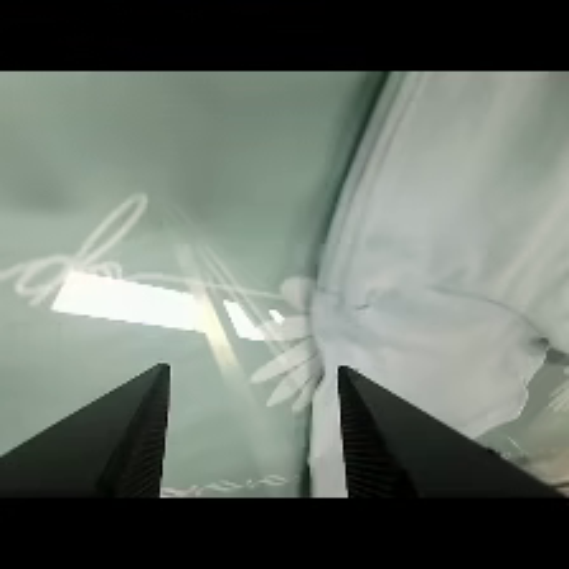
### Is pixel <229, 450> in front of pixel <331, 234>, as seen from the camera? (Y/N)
N.

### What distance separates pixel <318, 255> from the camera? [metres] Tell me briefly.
Roughly 0.241m from the viewpoint.

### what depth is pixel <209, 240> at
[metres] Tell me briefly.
Close to 0.209m.

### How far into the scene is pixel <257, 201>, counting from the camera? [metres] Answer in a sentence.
It's 0.209m away.

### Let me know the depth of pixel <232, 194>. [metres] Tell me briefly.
Around 0.202m.

